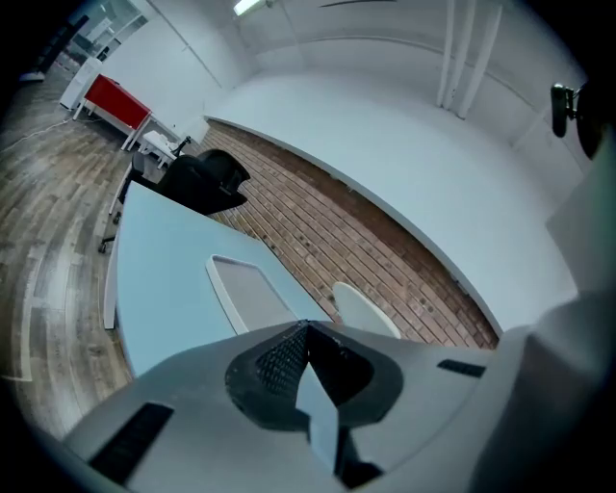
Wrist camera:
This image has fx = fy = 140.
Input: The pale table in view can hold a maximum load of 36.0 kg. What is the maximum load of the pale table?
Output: 36.0 kg
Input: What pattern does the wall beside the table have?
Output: It has a brick pattern with rows of reddish-brown bricks.
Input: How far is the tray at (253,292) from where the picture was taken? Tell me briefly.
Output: 0.397 m, roughly.
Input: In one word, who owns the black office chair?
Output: Unknown
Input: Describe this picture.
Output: A fisheye view from above a gripper shows a pale table with a flat, light-rimmed object on it, a black chair, a brick-patterned surface and a wood-look floor in a white room.
